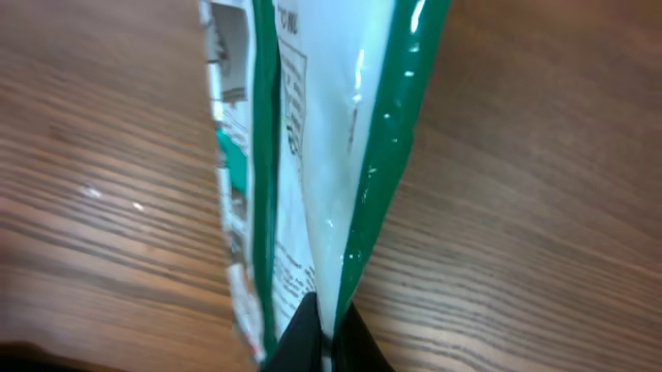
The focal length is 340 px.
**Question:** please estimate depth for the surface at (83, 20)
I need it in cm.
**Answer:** 18.9

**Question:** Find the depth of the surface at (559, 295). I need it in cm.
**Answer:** 26.3

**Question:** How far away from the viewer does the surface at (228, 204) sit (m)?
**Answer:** 0.228

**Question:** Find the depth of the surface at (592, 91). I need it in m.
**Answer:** 0.212

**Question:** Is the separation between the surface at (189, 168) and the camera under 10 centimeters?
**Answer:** No.

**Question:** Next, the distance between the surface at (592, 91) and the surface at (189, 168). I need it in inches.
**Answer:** 10.4

